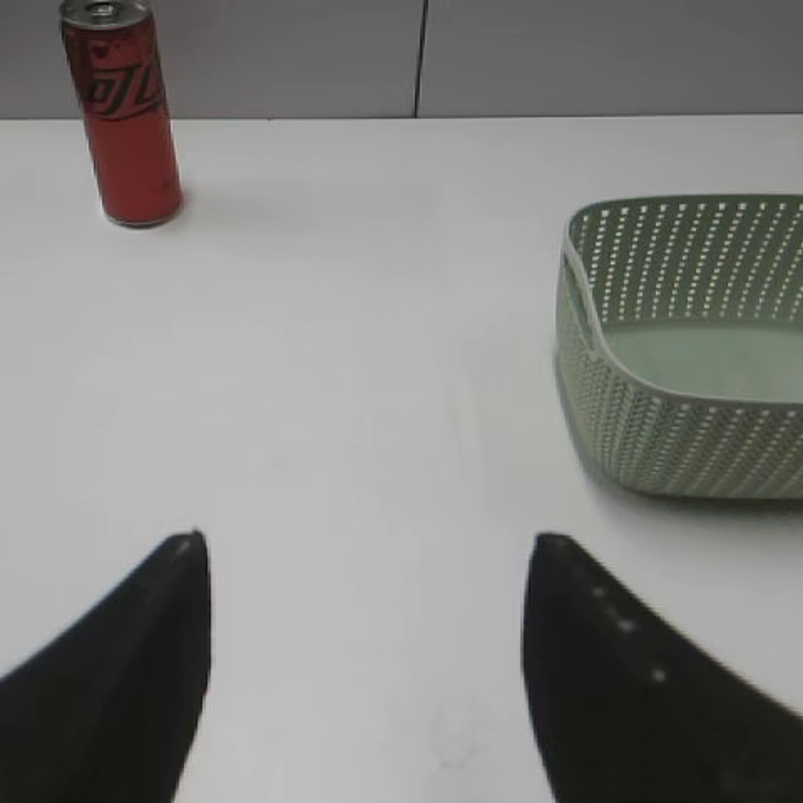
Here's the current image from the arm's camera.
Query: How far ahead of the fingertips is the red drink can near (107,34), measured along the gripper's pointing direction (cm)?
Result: 40.7 cm
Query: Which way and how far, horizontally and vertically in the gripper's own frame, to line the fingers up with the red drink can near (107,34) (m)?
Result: 0.141 m to the left, 0.087 m up
